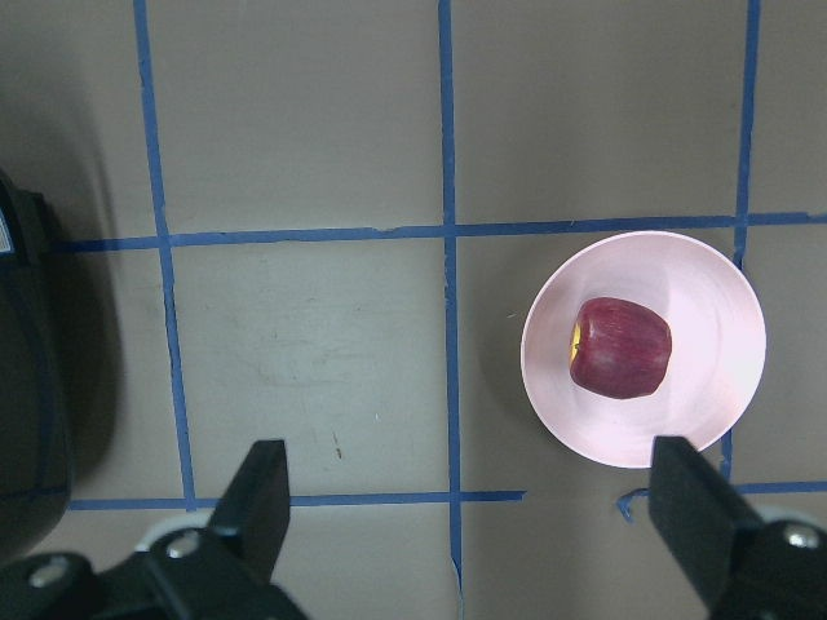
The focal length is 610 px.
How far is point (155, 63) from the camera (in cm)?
48.2
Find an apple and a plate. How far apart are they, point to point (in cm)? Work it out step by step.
Apple: pixel (622, 346), depth ≈ 43.8 cm
Plate: pixel (704, 278), depth ≈ 49.3 cm
Gap in the image plane ≈ 10.0 cm
Depth gap = 49.3 − 43.8 = 5.5 cm
Total distance = √(gap in the image plane² + depth gap²) = √(10.0² + 5.5²) = 11.4 cm
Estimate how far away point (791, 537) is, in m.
0.100
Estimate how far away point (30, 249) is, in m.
0.455
